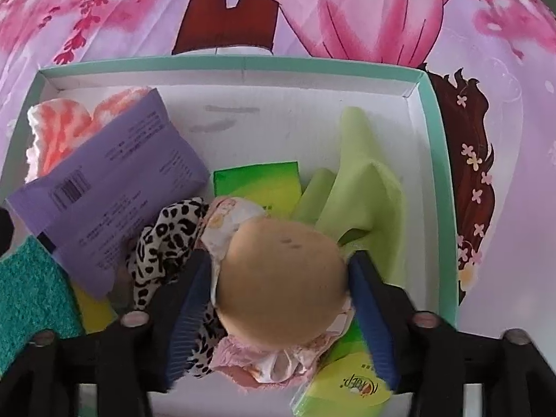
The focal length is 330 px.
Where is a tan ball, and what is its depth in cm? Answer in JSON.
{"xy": [284, 274], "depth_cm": 10.6}
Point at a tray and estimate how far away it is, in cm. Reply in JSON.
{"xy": [242, 111], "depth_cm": 21.4}
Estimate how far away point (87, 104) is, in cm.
22.0
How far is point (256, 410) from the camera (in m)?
0.15
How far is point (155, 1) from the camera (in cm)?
25.7
